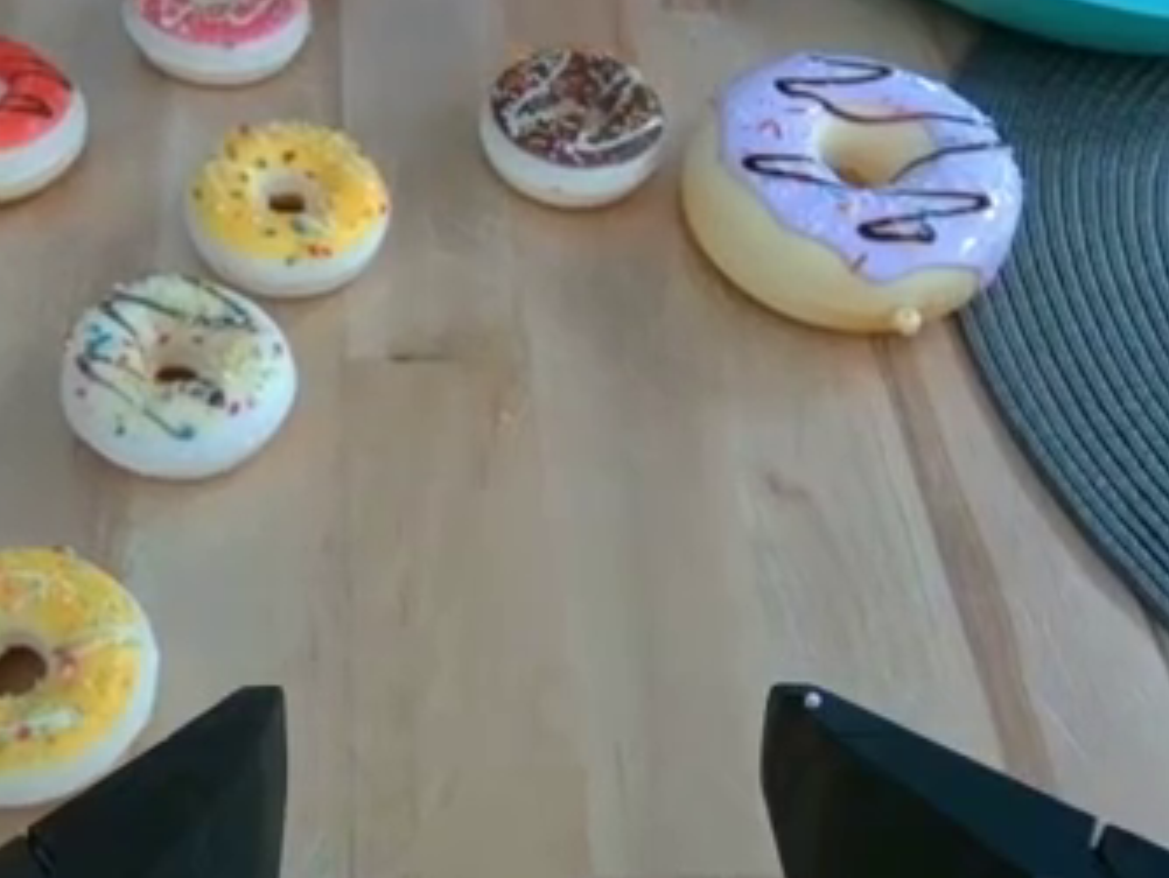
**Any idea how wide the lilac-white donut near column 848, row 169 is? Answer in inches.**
3.1 inches

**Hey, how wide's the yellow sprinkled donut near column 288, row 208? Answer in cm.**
4.6 centimeters

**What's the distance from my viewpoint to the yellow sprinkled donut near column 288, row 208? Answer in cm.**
28.0 centimeters

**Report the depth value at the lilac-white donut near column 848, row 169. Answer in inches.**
11.4 inches

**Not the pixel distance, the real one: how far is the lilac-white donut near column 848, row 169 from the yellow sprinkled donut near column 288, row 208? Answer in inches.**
5.6 inches

